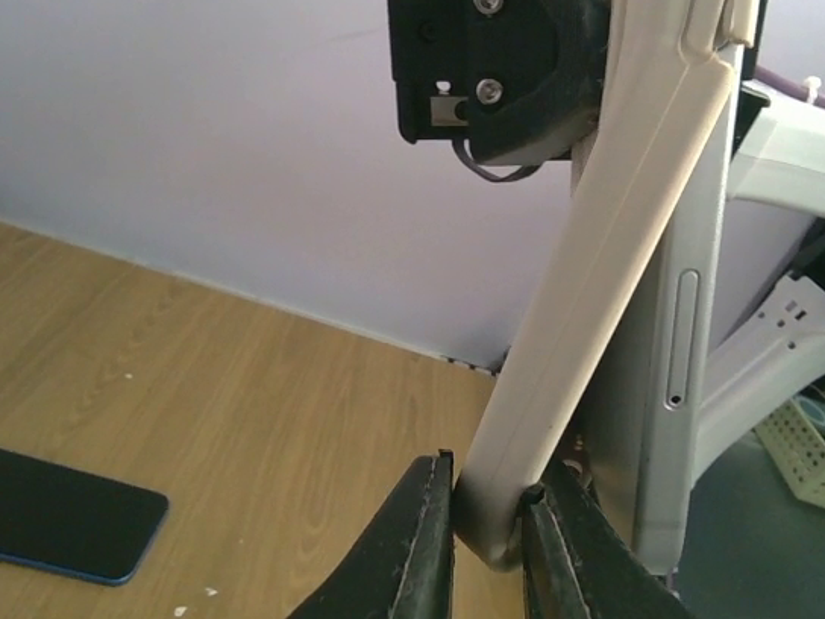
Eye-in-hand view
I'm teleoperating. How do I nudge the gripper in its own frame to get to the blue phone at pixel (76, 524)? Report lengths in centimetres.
Left: 28.3 centimetres, down: 26.0 centimetres, forward: 22.4 centimetres

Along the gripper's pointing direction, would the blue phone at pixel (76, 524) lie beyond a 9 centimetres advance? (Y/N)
Y

